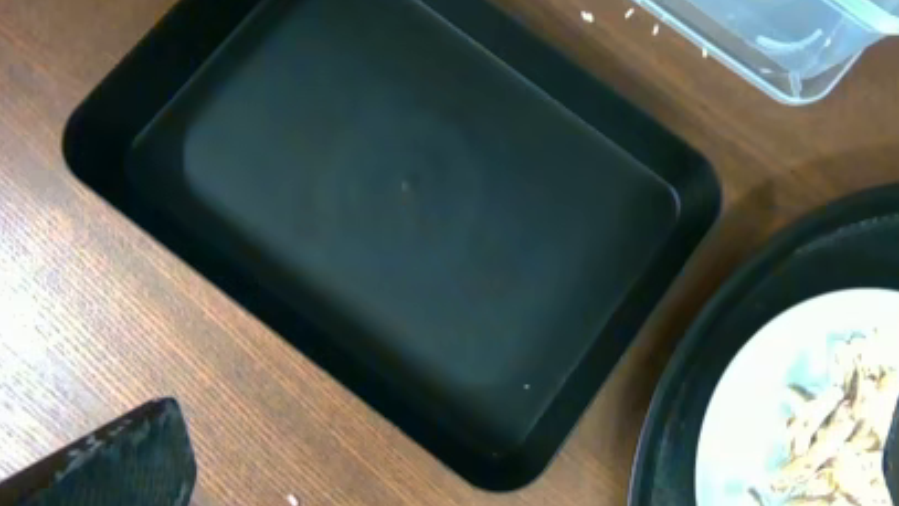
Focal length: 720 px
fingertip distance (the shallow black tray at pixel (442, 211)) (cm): 28.4
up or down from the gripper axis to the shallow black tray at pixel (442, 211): down
